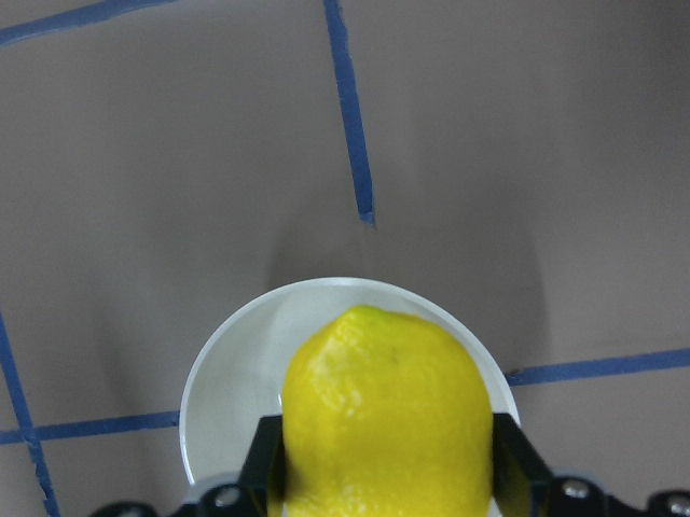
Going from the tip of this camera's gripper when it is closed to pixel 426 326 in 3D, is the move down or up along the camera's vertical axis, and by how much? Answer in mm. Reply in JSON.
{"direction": "up", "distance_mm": 37}

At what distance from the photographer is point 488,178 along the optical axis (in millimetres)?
262

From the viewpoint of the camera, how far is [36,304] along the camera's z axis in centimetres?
30.7

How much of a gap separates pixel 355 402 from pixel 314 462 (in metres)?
0.019

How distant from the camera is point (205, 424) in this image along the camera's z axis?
240 mm

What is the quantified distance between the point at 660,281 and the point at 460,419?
7.35 inches

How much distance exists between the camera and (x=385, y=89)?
0.262 meters

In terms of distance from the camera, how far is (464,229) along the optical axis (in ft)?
0.879

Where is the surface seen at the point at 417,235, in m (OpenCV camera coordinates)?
(0.038, -0.013, 0.271)

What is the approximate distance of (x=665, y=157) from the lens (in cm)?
25.0

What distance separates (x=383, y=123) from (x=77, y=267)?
19.9 centimetres

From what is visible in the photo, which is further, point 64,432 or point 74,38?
point 64,432

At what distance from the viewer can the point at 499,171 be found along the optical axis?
0.857 ft

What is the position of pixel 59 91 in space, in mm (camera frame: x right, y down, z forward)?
(-163, -95, 284)

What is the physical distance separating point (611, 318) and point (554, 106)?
0.115 metres

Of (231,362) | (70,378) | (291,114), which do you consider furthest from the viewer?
(70,378)

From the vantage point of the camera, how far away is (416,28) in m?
0.255

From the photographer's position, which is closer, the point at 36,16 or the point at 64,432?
the point at 36,16

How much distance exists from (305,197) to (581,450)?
0.683 feet

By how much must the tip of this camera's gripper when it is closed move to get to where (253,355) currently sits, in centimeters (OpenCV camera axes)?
(-6.0, -0.7, 10.2)

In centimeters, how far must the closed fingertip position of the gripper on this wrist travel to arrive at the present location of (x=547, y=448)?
16.4

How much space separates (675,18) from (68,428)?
1.348ft

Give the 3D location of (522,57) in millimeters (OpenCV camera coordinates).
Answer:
(88, -101, 251)

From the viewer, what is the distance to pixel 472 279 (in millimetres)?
271

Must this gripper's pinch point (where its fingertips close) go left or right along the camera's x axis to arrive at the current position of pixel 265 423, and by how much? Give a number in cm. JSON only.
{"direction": "left", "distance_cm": 3.6}

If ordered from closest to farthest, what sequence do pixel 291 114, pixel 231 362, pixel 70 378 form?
pixel 231 362, pixel 291 114, pixel 70 378
